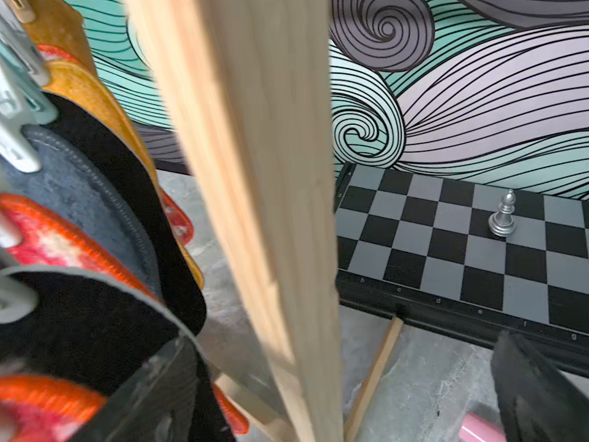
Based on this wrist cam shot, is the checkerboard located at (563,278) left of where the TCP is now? No.
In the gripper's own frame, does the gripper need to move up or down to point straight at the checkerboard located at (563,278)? Down.
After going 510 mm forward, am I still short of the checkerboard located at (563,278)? No.
